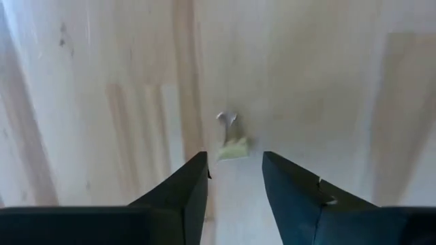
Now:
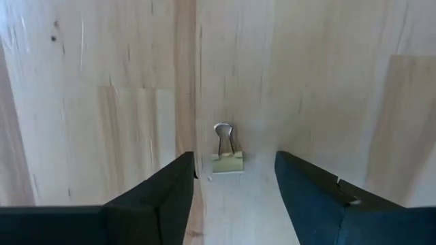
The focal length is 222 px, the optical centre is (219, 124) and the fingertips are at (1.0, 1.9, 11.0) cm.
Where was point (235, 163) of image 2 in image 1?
[240, 150]
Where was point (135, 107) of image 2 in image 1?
[142, 102]
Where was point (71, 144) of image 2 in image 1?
[86, 141]
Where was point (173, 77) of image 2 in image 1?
[176, 72]
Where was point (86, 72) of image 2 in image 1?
[94, 72]
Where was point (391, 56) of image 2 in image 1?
[387, 34]
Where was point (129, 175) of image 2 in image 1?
[141, 168]
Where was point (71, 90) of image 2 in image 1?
[82, 89]
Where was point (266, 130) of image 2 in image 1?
[266, 116]
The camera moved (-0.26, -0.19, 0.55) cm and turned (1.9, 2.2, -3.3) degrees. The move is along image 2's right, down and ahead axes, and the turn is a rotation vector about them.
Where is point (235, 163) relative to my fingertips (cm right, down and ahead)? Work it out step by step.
Match in image 1: (240, 150)
Lens distortion: small
With the camera's turn undone = (240, 150) rotated by (-1.9, -2.2, 3.3) degrees = (230, 158)
Disparity in x = 230 − 235 = -5 px, too small to triangulate
Depth by eye ≈ 11.5 cm
Right of the camera = (x − centre x) × depth ÷ focal length = (235 − 219) × 11.5 ÷ 222 = 0.8 cm
Down from the camera = (y − centre y) × depth ÷ focal length = (163 − 124) × 11.5 ÷ 222 = 2.0 cm
Offset = (right, down, depth) − fingertips = (0.8, 2.0, 11.5) − (1.0, 1.9, 11.0) = (-0.2, 0.1, 0.5) cm
Between the fingers? yes
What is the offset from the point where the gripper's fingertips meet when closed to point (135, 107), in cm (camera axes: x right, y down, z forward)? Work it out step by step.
Match in image 1: (142, 102)
Lens distortion: small
With the camera's turn undone = (142, 102) rotated by (-1.9, -2.2, 3.3) degrees = (134, 104)
Disparity in y = 104 − 107 = -3 px, too small to triangulate
Depth by eye ≈ 11.4 cm
Right of the camera = (x − centre x) × depth ÷ focal length = (135 − 219) × 11.4 ÷ 222 = -4.3 cm
Down from the camera = (y − centre y) × depth ÷ focal length = (107 − 124) × 11.4 ÷ 222 = -0.9 cm
Offset = (right, down, depth) − fingertips = (-4.3, -0.9, 11.4) − (1.0, 1.9, 11.0) = (-5.3, -2.8, 0.4) cm
Between the fingers? no
